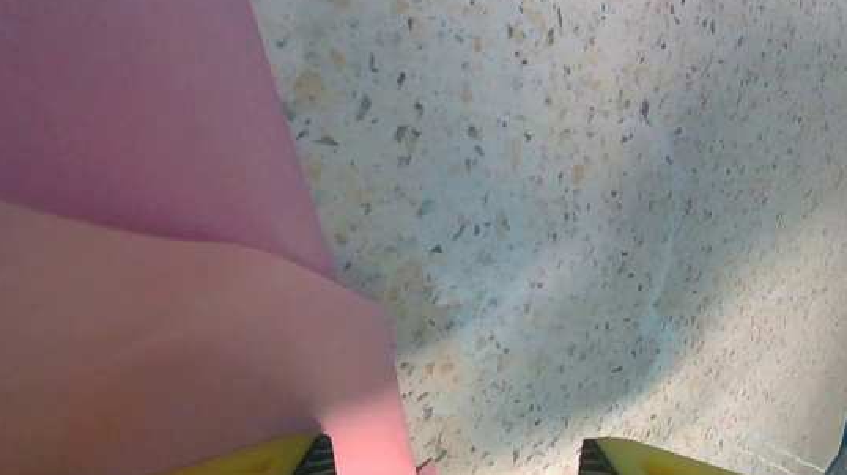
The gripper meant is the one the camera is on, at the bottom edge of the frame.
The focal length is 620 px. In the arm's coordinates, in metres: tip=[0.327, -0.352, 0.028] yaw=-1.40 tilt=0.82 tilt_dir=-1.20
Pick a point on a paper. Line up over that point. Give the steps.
Paper: at (117, 357)
Going straight down, the gripper lands at: (390, 423)
Offset right in the picture ≈ -0.038 m
Offset up in the picture ≈ 0.028 m
Picture right, in the arm's axes = (cos(yaw), sin(yaw)) = (cos(-1.40), sin(-1.40)) = (0.170, -0.985)
Picture up, in the arm's axes = (-sin(yaw), cos(yaw)) = (0.985, 0.170)
Move = offset right × picture right + offset up × picture up = -0.038 × (0.170, -0.985) + 0.028 × (0.985, 0.170) = (0.021, 0.042) m
Target = tip + move = (0.327, -0.352) + (0.021, 0.042) = (0.348, -0.310) m
Distance to move = √(0.021² + 0.042²) = 0.047 m
Lined up before the move (within 0.02 m)? 0.047 ≥ 0.02, so no
